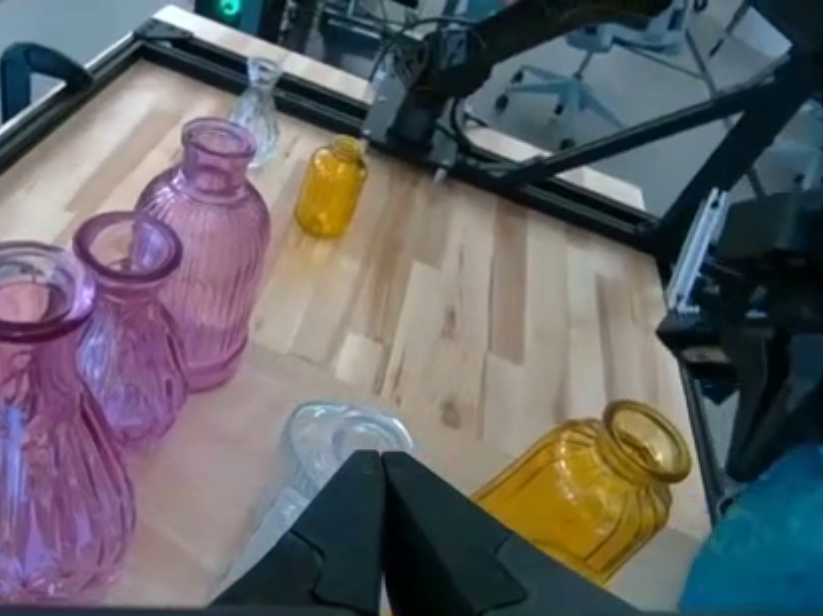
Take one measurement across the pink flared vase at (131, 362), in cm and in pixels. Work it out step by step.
True span ≈ 9.7 cm
Opposite edges: (127, 213), (134, 447)
Span in pixels = √((134 − 127)² + (447 − 213)²) = 234 px
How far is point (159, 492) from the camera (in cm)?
29.2
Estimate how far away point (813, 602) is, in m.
0.268
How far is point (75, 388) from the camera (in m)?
0.186
